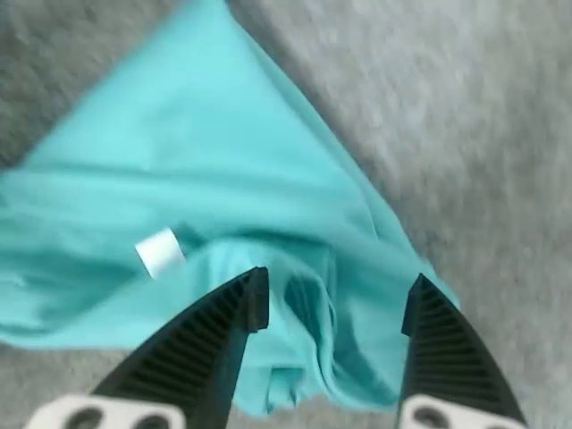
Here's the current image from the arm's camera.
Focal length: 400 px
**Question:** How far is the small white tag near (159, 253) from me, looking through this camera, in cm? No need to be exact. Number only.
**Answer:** 16

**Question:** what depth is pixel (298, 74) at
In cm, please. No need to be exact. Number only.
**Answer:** 16

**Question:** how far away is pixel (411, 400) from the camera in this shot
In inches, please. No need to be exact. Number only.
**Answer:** 3

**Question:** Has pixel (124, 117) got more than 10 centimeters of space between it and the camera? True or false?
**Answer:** true

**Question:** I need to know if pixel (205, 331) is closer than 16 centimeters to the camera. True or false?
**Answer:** true

